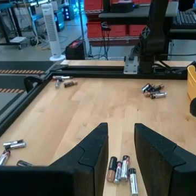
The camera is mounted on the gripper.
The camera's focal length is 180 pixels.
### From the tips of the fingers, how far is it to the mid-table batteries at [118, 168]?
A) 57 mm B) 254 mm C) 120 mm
B)

